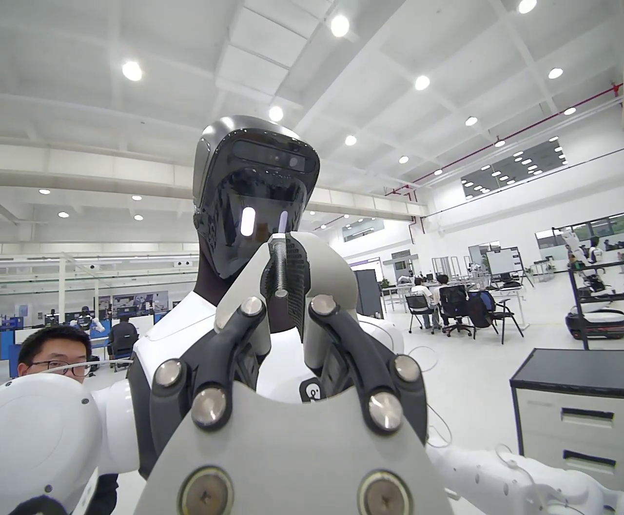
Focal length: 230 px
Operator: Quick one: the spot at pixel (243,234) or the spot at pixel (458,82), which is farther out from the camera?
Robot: Of the pair the spot at pixel (458,82) and the spot at pixel (243,234), the one farther out is the spot at pixel (458,82).
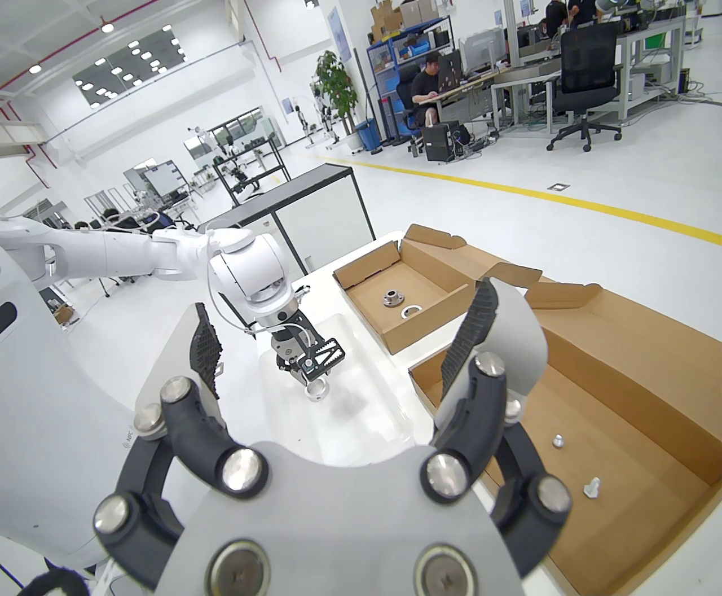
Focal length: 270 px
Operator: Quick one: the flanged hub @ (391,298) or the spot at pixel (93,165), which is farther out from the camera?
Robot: Of the pair the spot at pixel (93,165) and the flanged hub @ (391,298), the one farther out is the spot at pixel (93,165).
